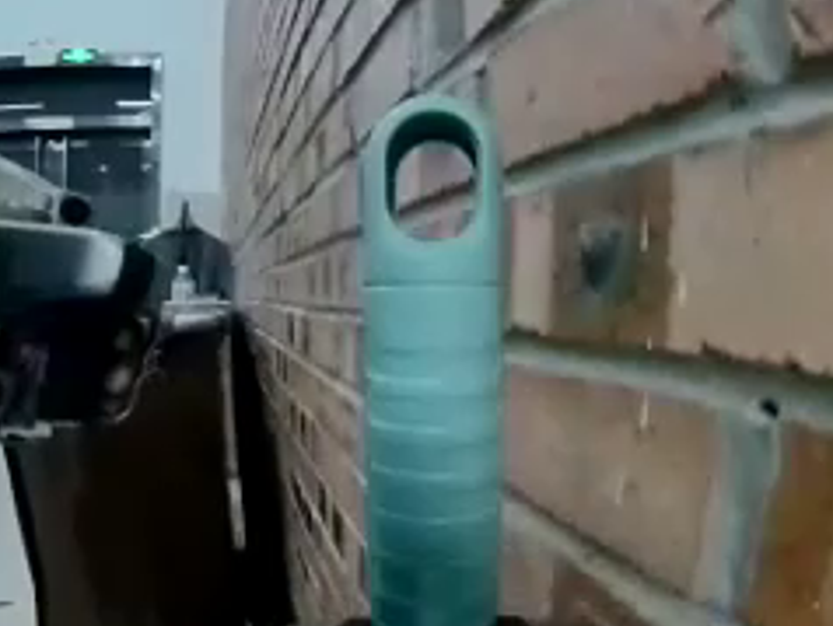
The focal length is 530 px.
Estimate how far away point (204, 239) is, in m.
2.106
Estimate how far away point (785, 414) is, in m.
0.093
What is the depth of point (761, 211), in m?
0.094
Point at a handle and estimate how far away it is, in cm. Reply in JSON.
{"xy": [432, 295], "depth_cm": 9.2}
